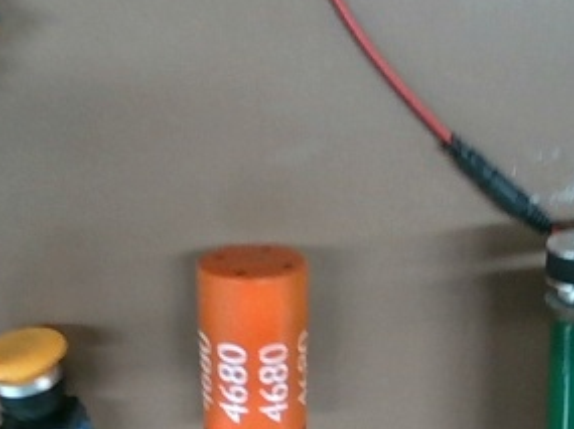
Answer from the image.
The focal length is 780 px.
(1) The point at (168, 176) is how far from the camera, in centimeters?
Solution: Approx. 33.1 centimeters
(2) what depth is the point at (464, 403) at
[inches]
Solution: Approx. 14.5 inches
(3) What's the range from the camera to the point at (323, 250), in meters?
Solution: Approx. 0.344 meters
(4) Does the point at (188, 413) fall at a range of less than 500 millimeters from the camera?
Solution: Yep
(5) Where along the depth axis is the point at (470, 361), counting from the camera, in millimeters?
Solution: Approx. 362 millimeters
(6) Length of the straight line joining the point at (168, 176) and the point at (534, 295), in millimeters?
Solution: Approx. 172 millimeters
